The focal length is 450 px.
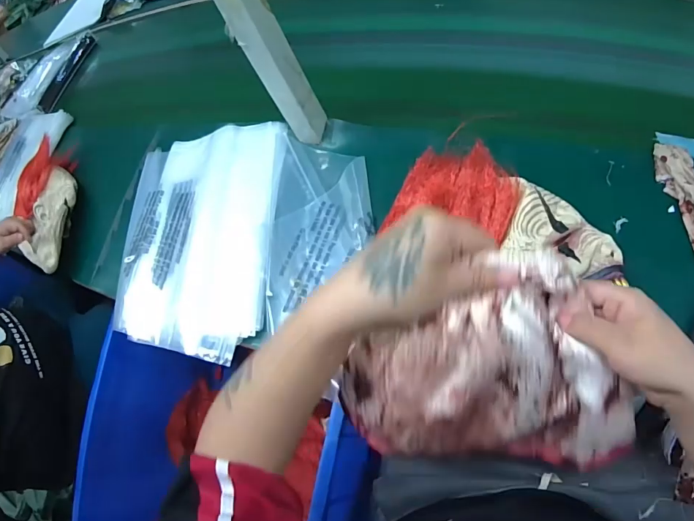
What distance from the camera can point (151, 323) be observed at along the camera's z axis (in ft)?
2.021

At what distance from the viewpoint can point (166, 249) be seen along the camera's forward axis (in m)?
0.656

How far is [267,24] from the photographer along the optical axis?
0.461 metres

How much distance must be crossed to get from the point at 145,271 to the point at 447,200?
0.471m

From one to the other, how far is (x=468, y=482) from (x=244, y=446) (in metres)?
0.312

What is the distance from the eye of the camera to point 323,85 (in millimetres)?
777

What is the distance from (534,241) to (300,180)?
1.098 feet

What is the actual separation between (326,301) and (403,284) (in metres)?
0.054

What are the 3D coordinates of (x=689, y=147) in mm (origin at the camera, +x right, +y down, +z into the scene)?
(447, -145, 455)

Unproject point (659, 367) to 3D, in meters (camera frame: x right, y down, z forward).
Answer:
(0.204, 0.078, 0.243)

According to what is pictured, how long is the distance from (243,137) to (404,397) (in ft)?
1.629

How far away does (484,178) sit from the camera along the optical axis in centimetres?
45.9

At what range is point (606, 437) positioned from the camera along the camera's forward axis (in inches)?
11.55

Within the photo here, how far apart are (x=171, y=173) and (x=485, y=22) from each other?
1.950 ft

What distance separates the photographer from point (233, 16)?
43.5 centimetres

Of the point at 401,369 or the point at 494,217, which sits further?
the point at 494,217

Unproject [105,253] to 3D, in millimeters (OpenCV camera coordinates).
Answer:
(-434, -2, 723)

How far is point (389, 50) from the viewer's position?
0.735 metres

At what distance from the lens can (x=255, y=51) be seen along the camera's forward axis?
48.8 cm
